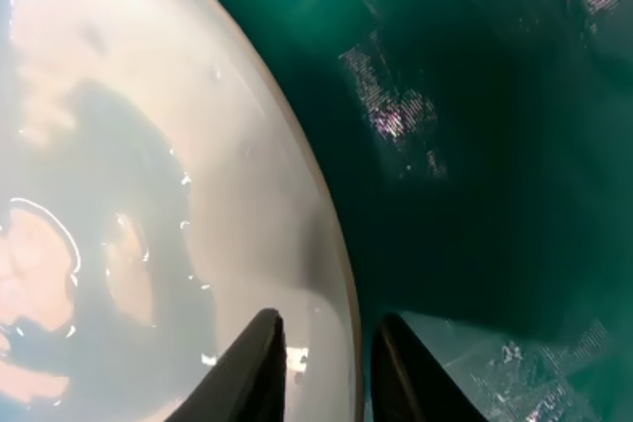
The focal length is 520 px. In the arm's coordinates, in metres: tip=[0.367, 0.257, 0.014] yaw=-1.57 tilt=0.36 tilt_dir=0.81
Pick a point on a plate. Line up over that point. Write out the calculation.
Plate: at (26, 150)
Spot straight below the gripper: (339, 310)
Gap right in the picture ≈ -0.078 m
Gap up in the picture ≈ 0.028 m
Picture right, in the arm's axes = (cos(yaw), sin(yaw)) = (cos(-1.57), sin(-1.57)) = (0.001, -1.000)
Picture up, in the arm's axes = (-sin(yaw), cos(yaw)) = (1.000, 0.001)
Move = gap right × picture right + gap up × picture up = -0.078 × (0.001, -1.000) + 0.028 × (1.000, 0.001) = (0.028, 0.078) m
Goal = tip + move = (0.367, 0.257) + (0.028, 0.078) = (0.395, 0.335) m
Length of the move = √(0.028² + 0.078²) = 0.083 m
Lined up to begin with (within 0.02 m)? 0.083 ≥ 0.02, so no
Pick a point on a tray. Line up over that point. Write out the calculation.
Tray: at (588, 102)
Spot straight below the gripper: (339, 310)
Gap right in the picture ≈ 0.043 m
Gap up in the picture ≈ 0.042 m
Picture right, in the arm's axes = (cos(yaw), sin(yaw)) = (cos(-1.57), sin(-1.57)) = (0.001, -1.000)
Picture up, in the arm's axes = (-sin(yaw), cos(yaw)) = (1.000, 0.001)
Move = gap right × picture right + gap up × picture up = 0.043 × (0.001, -1.000) + 0.042 × (1.000, 0.001) = (0.042, -0.043) m
Goal = tip + move = (0.367, 0.257) + (0.042, -0.043) = (0.409, 0.214) m
Length of the move = √(0.042² + (-0.043)²) = 0.060 m
Lined up to begin with (within 0.02 m)? 0.060 ≥ 0.02, so no
